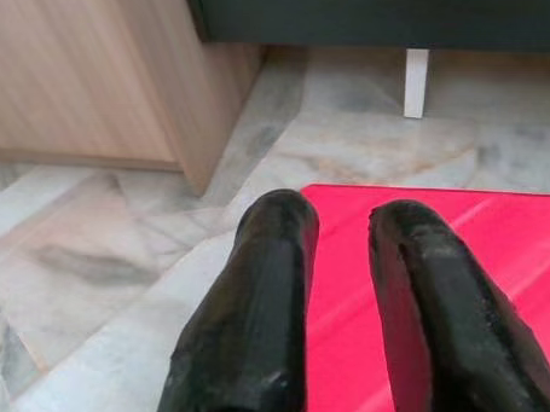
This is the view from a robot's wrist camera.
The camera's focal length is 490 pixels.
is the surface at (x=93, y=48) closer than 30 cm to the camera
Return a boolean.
False
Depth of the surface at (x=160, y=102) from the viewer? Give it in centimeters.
73.4 cm
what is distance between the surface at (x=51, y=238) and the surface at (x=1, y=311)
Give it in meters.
0.146 m
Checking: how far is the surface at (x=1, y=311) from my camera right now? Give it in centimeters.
80.4 cm
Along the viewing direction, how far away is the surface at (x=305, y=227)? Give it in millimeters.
86 mm
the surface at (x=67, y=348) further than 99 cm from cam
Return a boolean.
False
